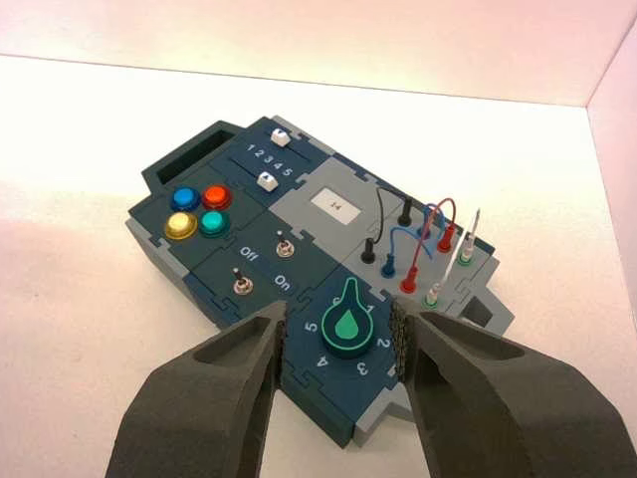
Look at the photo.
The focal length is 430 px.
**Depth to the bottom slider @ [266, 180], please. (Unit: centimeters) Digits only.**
44.3

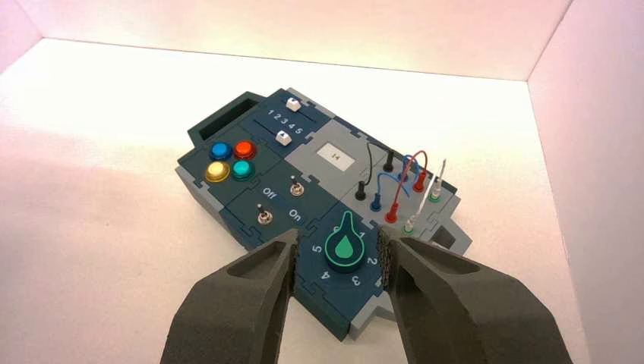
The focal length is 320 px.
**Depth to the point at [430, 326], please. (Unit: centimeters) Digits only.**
10.4

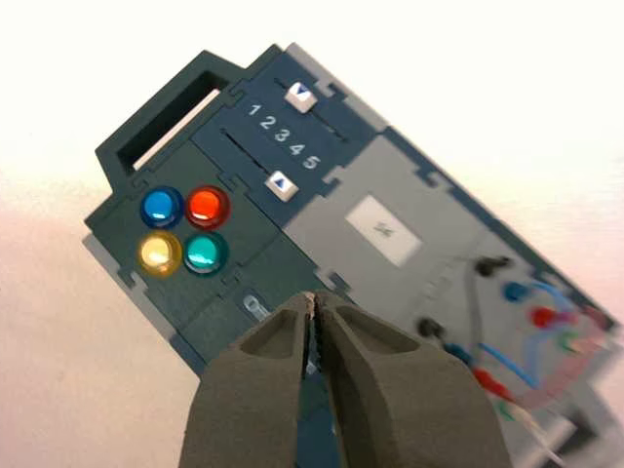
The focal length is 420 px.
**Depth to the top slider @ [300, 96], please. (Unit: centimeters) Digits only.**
29.4

